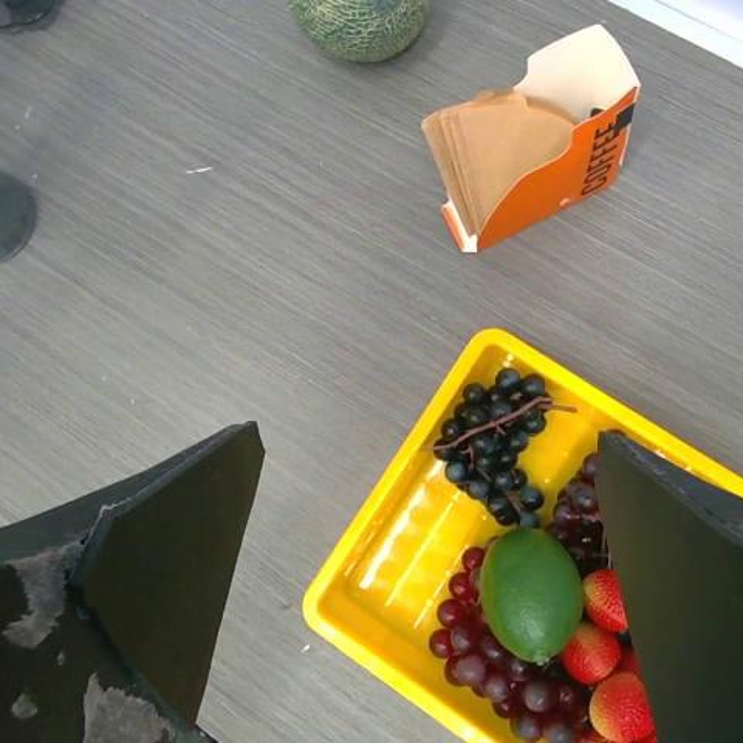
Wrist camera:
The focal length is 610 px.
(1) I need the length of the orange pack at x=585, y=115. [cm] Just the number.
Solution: 15
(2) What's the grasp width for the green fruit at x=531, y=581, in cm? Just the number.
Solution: 6
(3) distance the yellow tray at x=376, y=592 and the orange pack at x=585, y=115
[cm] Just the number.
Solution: 39
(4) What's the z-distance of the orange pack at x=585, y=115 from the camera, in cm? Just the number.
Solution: 43
